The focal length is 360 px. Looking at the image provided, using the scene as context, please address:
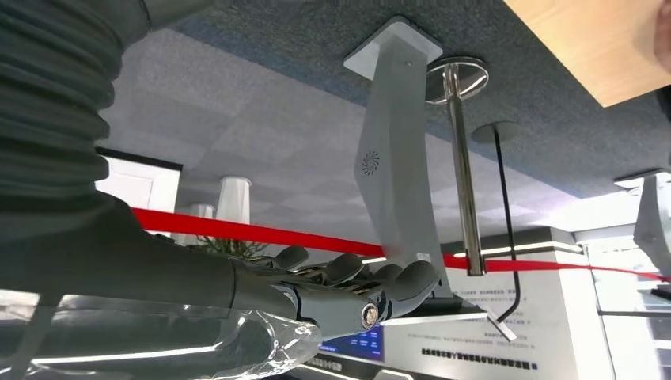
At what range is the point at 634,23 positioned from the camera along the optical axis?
318mm

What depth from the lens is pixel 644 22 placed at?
0.318 meters

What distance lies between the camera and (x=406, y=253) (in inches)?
45.58

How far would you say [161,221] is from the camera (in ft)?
2.459
